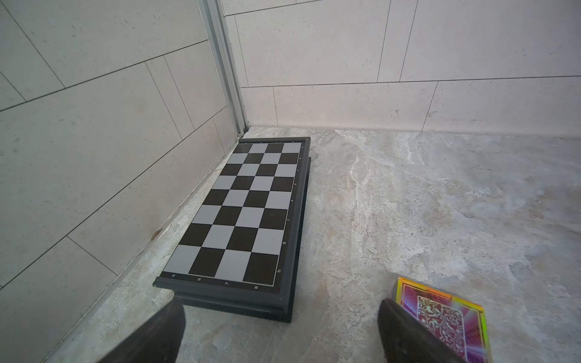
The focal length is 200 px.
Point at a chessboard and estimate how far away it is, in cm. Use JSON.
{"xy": [233, 263], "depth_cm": 18.7}
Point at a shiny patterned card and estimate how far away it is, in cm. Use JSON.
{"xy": [454, 319], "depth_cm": 14.9}
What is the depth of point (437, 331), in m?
0.146
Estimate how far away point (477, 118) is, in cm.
34.8
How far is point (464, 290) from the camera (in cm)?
17.7
